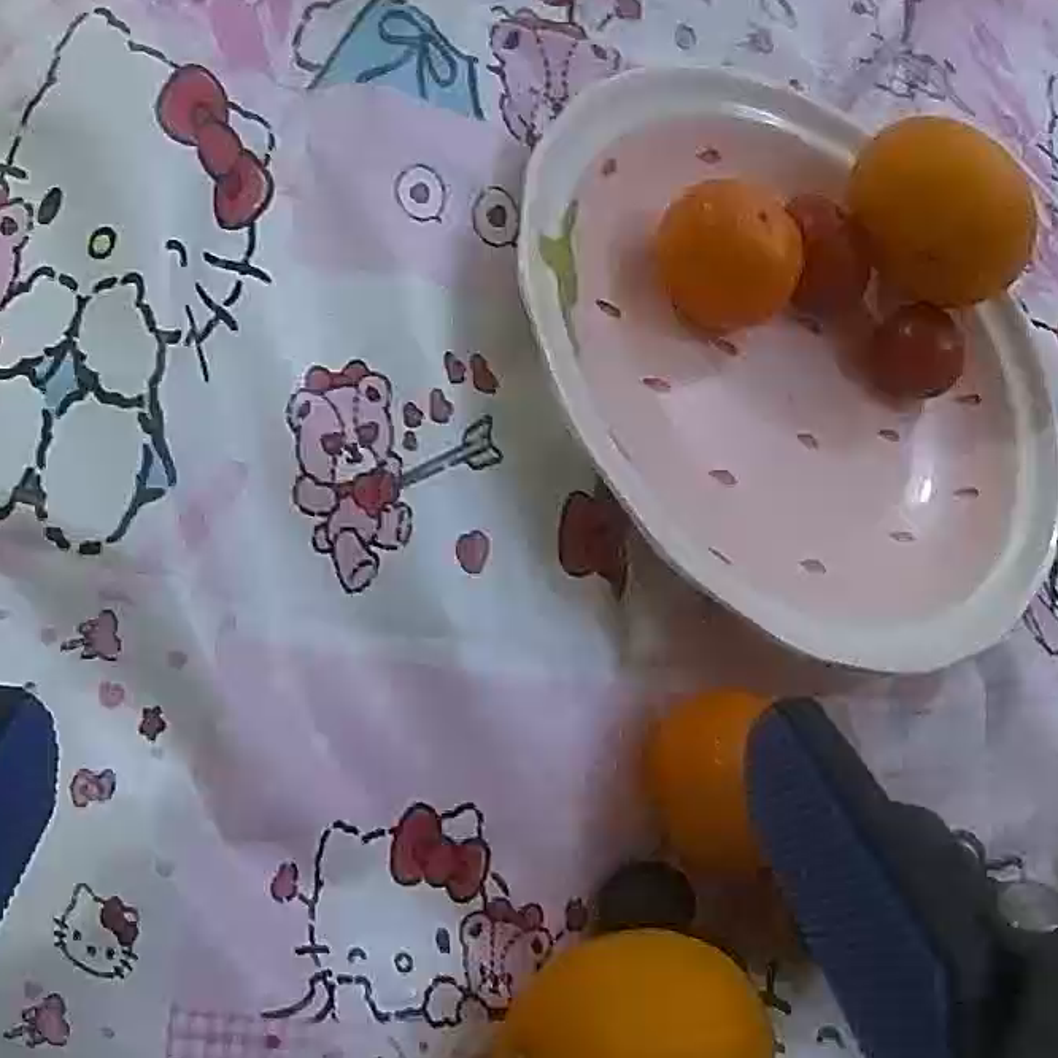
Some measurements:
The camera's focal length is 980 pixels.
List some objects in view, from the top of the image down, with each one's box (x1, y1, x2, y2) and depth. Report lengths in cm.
1. orange fruit: [845, 116, 1037, 310]; 25.5 cm
2. orange fruit: [653, 178, 802, 335]; 25.6 cm
3. red grape: [788, 195, 872, 318]; 28.0 cm
4. red grape: [864, 303, 966, 402]; 27.8 cm
5. orange fruit: [642, 688, 770, 877]; 20.3 cm

